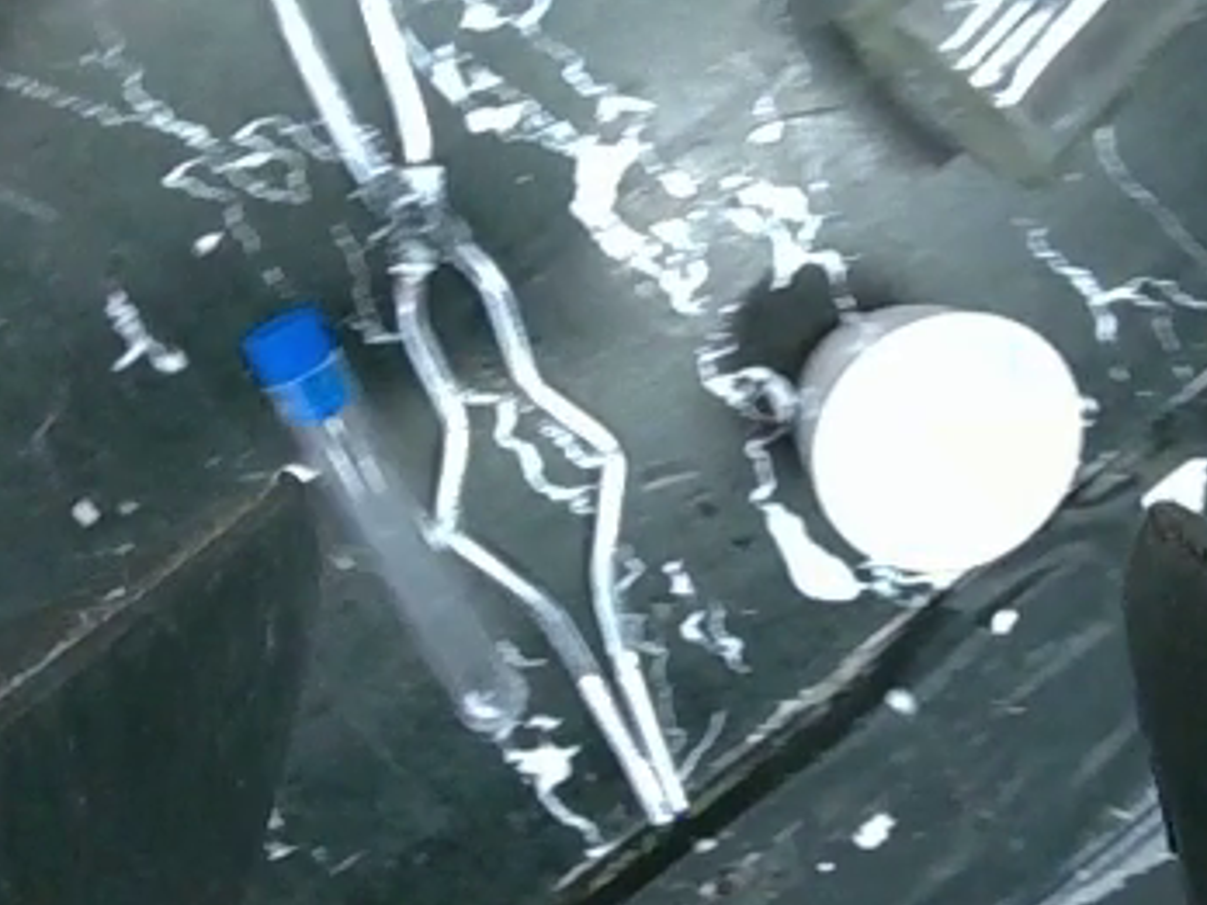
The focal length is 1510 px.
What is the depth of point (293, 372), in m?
0.24
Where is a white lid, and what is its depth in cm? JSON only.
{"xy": [948, 424], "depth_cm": 24.8}
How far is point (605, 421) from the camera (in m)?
0.27
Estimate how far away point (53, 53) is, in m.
0.23
